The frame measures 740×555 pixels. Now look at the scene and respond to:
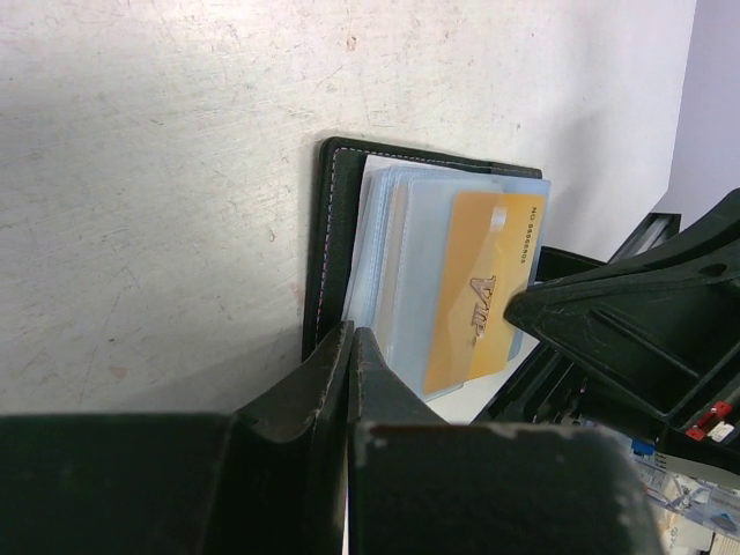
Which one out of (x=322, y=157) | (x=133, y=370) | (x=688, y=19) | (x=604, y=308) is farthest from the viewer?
(x=688, y=19)

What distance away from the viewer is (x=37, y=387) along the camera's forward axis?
0.301 ft

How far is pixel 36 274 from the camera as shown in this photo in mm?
88

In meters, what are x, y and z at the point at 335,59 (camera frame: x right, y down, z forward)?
(-0.009, -0.064, 0.130)

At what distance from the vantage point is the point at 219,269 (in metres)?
0.117

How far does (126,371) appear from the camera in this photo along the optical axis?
10.5 centimetres

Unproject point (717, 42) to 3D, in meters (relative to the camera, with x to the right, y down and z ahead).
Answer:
(0.350, -0.241, 0.451)

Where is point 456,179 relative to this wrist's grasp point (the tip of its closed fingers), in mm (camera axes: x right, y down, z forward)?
(37, -54, 13)

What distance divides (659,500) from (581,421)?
1.484 feet

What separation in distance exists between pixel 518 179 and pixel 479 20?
0.065 meters

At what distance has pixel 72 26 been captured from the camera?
0.084 meters

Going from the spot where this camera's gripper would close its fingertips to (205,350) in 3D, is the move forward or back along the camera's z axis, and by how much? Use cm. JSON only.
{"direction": "back", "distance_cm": 3.1}

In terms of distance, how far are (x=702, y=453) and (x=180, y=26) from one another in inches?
14.31

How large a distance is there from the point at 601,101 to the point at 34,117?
31.8cm

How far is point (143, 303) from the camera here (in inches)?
4.10

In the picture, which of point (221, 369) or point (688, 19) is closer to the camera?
point (221, 369)

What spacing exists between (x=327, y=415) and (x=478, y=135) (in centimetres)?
15.4

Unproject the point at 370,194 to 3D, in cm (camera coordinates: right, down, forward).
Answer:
(0.1, -2.7, 14.0)

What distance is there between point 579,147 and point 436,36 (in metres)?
0.166

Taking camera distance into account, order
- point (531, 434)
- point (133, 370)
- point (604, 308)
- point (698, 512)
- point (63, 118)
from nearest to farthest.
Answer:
1. point (531, 434)
2. point (63, 118)
3. point (133, 370)
4. point (604, 308)
5. point (698, 512)

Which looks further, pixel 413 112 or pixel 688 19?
pixel 688 19

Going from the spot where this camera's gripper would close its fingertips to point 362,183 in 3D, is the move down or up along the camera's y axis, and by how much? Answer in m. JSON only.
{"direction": "up", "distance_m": 0.047}

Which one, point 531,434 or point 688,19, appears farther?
point 688,19

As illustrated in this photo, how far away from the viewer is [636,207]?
0.421 metres

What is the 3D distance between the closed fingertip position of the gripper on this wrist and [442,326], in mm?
46

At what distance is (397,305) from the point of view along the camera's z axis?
0.522 ft

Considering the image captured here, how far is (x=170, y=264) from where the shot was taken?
107 millimetres
